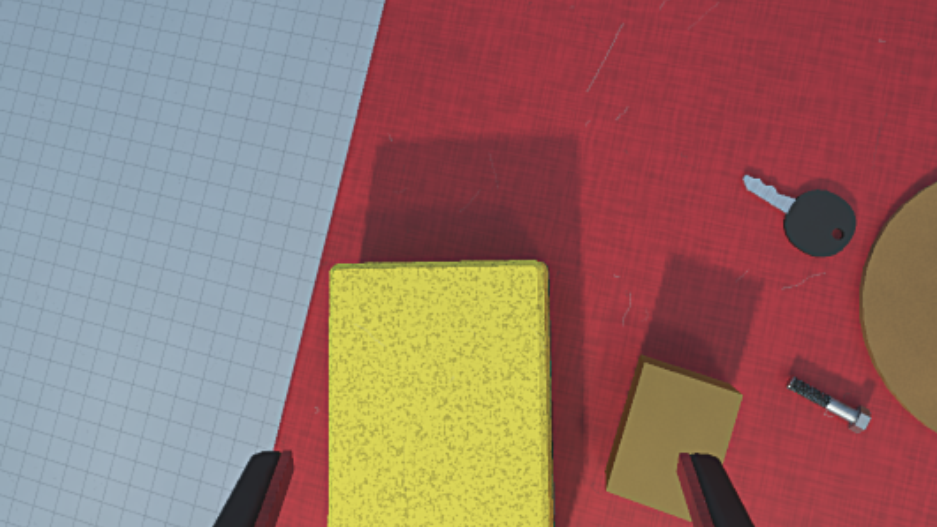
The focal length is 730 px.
I need to move sideways to line up with the sponge seen at (441,437), and the move is 15 mm to the left.
Ignoring sideways offset, the bolt seen at (851,414) is ahead of the fingertips along the tool axis by 95 mm.
The fingertips lie closer to one of the key and the block seen at (667,430): the block.
In the pointing direction, the distance still to close between the jaws and the sponge seen at (441,437) is 87 mm.
